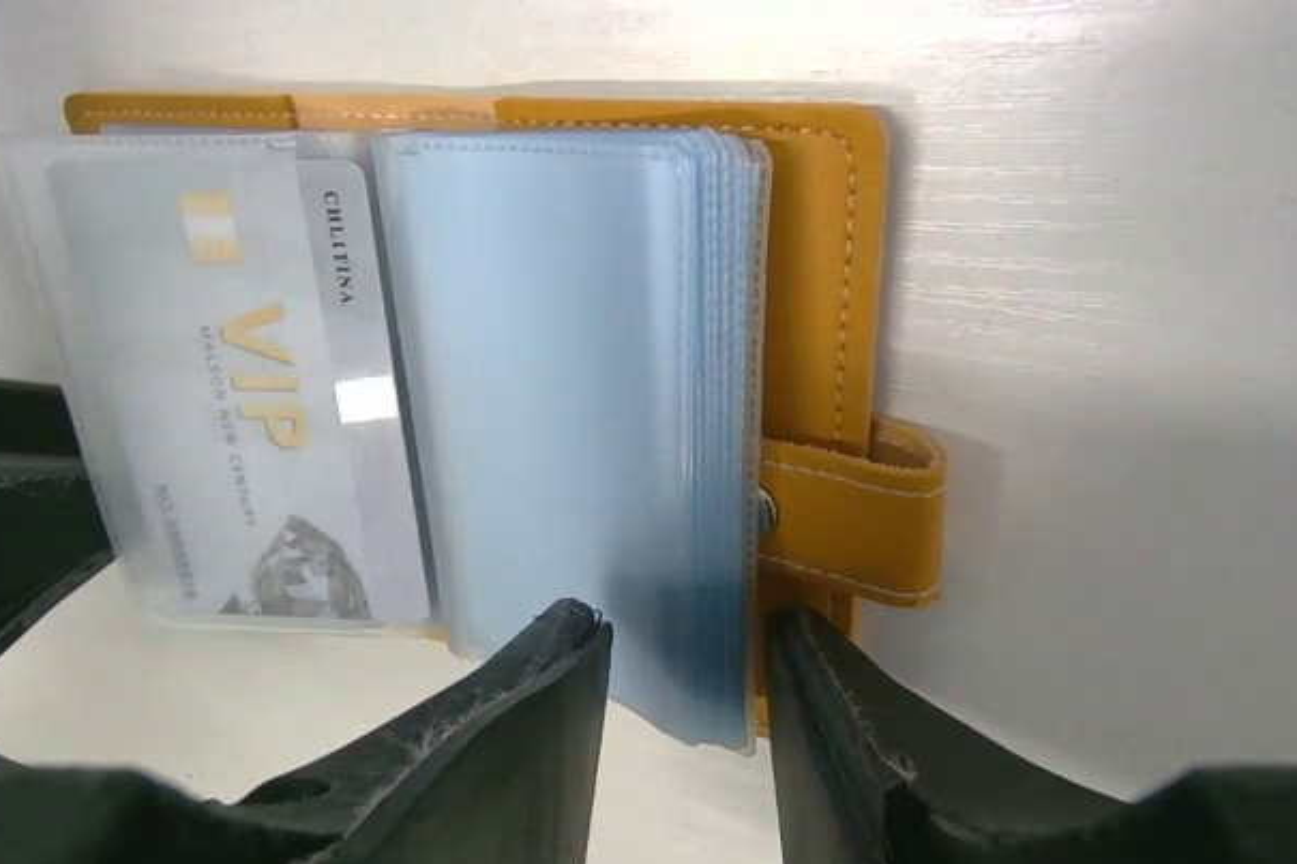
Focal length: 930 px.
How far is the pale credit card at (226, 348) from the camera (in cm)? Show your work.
Real span ≈ 8.8 cm
Endpoints: (197, 146), (266, 617)
Span in pixels = sqrt((266 - 197)^2 + (617 - 146)^2) = 476 px
Distance = focal length * real span / span in pixels = 930 * 8.8 / 476 = 17.2 cm
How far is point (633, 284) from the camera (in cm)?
12.7
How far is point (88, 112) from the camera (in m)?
0.17
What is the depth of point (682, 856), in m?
0.19
